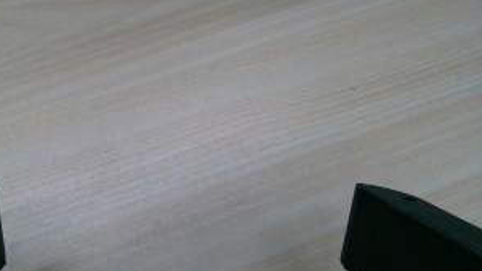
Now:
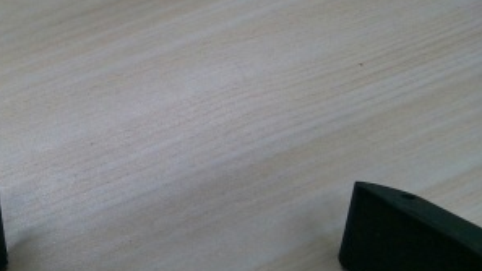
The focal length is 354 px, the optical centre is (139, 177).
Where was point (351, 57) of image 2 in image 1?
[344, 82]
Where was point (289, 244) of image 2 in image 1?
[284, 244]
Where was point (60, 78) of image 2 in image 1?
[81, 94]
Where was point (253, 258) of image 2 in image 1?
[250, 256]
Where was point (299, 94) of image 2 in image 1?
[296, 113]
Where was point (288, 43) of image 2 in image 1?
[286, 68]
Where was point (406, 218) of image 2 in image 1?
on the gripper
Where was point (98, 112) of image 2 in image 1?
[113, 124]
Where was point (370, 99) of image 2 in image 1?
[362, 119]
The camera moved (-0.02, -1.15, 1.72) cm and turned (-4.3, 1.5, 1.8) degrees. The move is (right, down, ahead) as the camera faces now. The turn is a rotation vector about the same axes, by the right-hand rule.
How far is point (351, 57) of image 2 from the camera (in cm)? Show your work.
Same point in image 1: (344, 82)
Lens distortion: small
Without the rotation = (344, 82) rotated by (4.3, -1.5, -1.8) degrees = (333, 48)
Parallax in x = 333 - 351 = -18 px
Pixels from centre = 333 - 139 = 194 px
Depth = (focal length * move right - pixels from centre * move ahead) / parallax = (354 * (-0.02) - 194 * 1.72) / (-18) = (-7.08 - 333.68) / (-18) = -340.76 / (-18) = 18.9 cm
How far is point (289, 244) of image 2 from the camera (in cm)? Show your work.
Same point in image 1: (284, 244)
Lens distortion: small
Without the rotation = (284, 244) rotated by (4.3, -1.5, -1.8) degrees = (273, 212)
Parallax in y = 212 - 244 = -32 px
Pixels from centre = 212 - 177 = 35 px
Depth = (focal length * move down - pixels from centre * move ahead) / parallax = (354 * (-1.15) - 35 * 1.72) / (-32) = (-407.1 - 60.2) / (-32) = -467.3 / (-32) = 14.6 cm
